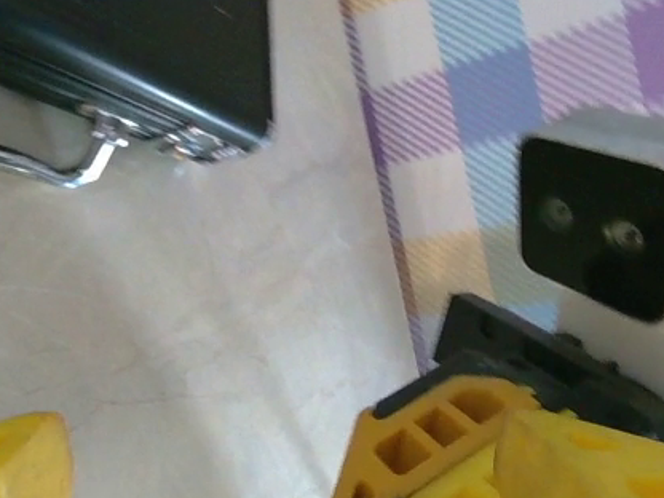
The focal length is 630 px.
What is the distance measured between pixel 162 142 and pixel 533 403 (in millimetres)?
262

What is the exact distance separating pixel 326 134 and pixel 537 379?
0.441 metres

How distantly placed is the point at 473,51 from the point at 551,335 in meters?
0.534

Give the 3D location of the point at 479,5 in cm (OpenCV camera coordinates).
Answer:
(15.3, -25.3, 65.0)

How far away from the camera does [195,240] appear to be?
0.398 m

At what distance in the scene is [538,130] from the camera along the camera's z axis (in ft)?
0.508

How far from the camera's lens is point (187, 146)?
13.93 inches

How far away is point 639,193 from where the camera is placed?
0.139 metres

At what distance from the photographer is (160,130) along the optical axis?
1.095 ft

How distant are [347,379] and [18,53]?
15.04 inches

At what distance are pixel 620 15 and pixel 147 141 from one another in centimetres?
47.6

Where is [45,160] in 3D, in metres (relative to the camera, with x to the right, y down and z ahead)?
(-0.145, -0.045, 0.304)

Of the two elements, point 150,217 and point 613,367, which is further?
point 150,217

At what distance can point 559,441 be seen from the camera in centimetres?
8.3

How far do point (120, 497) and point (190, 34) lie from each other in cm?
24.3

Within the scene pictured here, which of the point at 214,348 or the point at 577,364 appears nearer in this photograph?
the point at 577,364

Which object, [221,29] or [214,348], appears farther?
[214,348]

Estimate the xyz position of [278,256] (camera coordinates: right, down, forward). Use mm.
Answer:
(-42, 5, 482)

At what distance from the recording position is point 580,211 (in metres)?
0.153

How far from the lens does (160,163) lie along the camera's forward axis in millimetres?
380

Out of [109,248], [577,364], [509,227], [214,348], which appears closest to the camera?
[577,364]

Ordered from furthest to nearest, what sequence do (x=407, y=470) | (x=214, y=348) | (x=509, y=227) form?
(x=509, y=227)
(x=214, y=348)
(x=407, y=470)

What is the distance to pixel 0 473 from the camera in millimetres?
71
